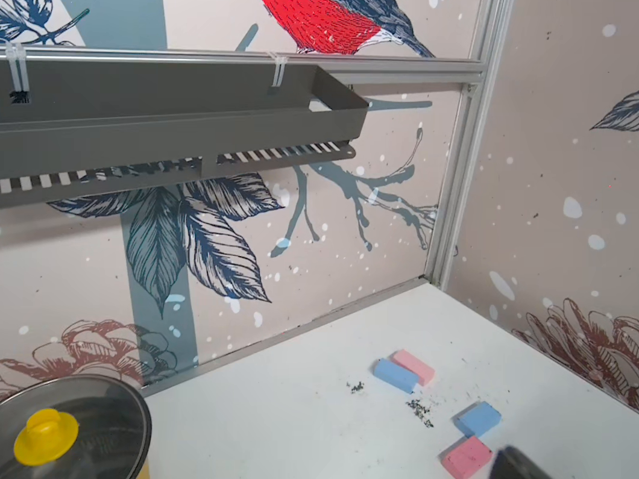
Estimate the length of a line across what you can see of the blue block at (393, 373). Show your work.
Physical span ≈ 6.3 cm
Opposite edges: (375, 365), (414, 384)
Apparent span = √((414 − 375)² + (384 − 365)²) = 43 px
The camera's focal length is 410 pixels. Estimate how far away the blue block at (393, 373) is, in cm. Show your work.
Depth = focal length × physical span / apparent span = 410 × 6.3 / 43 = 60.1 cm
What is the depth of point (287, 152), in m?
0.455
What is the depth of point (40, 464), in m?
0.336
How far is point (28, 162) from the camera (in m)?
0.298
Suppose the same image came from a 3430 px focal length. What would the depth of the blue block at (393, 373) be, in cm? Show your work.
Depth = focal length × physical span / apparent span = 3430 × 6.3 / 43 = 502.5 cm
